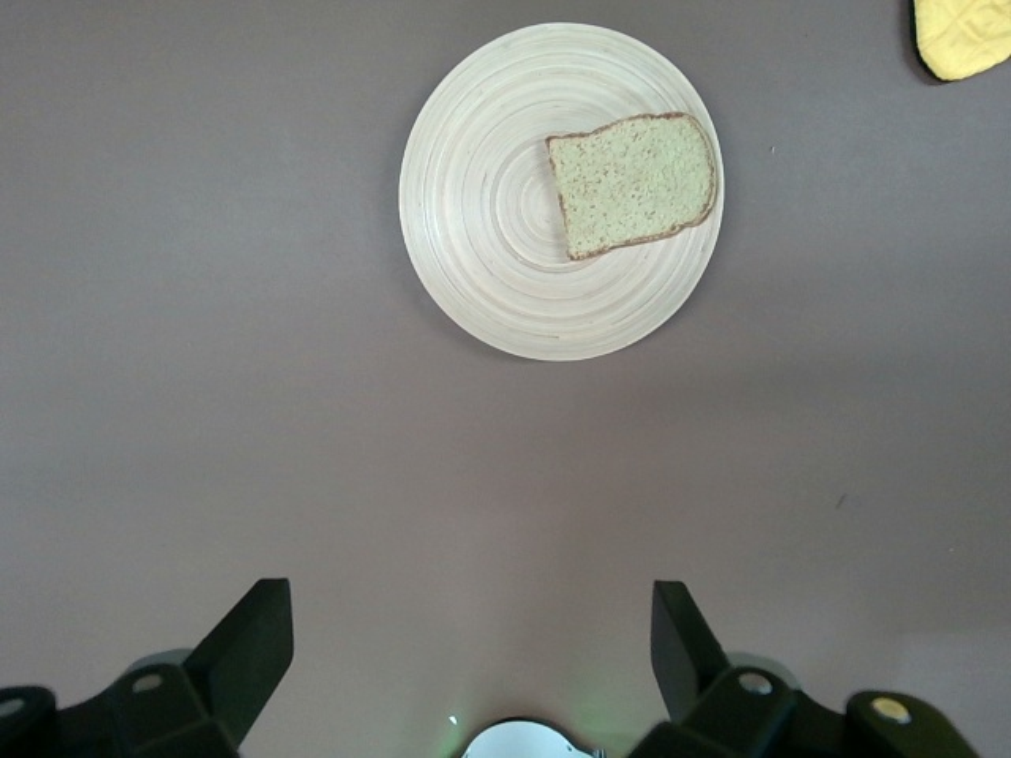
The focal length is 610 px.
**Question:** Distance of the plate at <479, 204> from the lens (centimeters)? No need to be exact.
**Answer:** 60 cm

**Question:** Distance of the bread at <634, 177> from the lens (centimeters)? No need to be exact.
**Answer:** 56 cm

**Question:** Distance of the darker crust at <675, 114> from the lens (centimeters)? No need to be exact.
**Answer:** 54 cm

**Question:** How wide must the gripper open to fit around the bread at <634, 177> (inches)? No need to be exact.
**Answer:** 6 in

